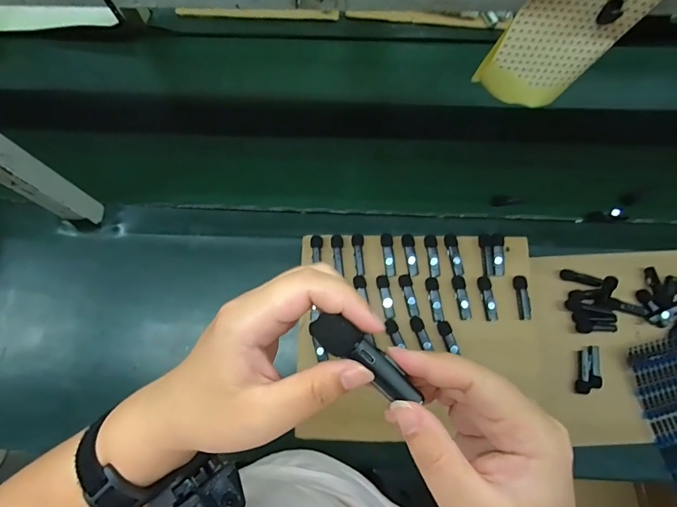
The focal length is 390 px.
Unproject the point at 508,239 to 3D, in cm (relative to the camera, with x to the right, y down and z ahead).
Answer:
(26.5, -2.2, 60.5)

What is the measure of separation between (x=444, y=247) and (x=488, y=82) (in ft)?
0.89

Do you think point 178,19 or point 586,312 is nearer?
point 586,312

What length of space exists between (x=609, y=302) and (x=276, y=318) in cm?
63.5

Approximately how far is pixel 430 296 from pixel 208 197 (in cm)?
45.5

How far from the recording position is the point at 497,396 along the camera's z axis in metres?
0.18

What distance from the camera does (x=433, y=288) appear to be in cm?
57.7

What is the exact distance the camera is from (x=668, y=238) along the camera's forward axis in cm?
67.6

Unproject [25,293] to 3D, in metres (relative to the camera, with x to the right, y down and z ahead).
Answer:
(-0.535, 0.069, 0.663)

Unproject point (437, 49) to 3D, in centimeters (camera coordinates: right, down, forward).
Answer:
(20.0, -41.3, 78.5)

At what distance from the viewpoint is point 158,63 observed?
0.89m

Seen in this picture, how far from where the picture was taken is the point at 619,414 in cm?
58.9

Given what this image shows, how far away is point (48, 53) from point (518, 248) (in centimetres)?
109.0

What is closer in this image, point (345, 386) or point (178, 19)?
point (345, 386)

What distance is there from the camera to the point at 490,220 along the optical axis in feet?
2.24

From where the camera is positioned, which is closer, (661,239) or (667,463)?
(667,463)

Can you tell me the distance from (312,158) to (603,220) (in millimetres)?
544

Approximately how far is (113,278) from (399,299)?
494 mm

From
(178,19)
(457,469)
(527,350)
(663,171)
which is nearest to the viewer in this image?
(457,469)

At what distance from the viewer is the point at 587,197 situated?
690 mm

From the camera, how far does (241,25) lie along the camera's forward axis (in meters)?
0.84

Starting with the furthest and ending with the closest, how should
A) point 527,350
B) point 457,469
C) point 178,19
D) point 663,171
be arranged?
point 178,19 → point 663,171 → point 527,350 → point 457,469

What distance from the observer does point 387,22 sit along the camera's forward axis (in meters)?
0.81
